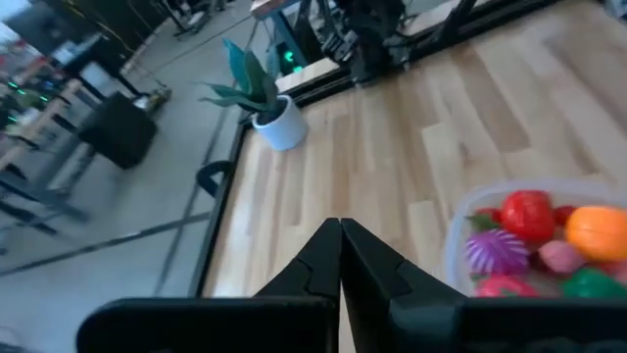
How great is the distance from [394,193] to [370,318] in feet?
1.386

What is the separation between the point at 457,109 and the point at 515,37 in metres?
0.187

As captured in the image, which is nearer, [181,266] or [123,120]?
[181,266]

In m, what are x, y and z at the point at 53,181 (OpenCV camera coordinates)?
(-2.719, 0.029, 3.248)

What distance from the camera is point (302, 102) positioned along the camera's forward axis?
2.475ft

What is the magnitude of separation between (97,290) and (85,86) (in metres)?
2.395

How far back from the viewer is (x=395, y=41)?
0.636 meters

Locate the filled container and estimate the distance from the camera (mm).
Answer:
(549, 240), 319 mm

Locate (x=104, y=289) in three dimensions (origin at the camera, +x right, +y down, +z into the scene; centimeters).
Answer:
(-148.3, 77.5, 220.1)

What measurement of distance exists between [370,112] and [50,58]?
399.1cm

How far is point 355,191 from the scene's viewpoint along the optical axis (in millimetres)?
516

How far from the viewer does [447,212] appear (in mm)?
419

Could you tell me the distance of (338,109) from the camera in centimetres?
68.3

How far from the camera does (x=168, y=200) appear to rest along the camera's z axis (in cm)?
256.6

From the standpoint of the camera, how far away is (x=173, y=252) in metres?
2.119

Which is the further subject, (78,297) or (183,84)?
(183,84)

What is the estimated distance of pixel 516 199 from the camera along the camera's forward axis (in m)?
0.333

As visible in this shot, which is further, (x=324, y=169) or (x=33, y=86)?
(x=33, y=86)
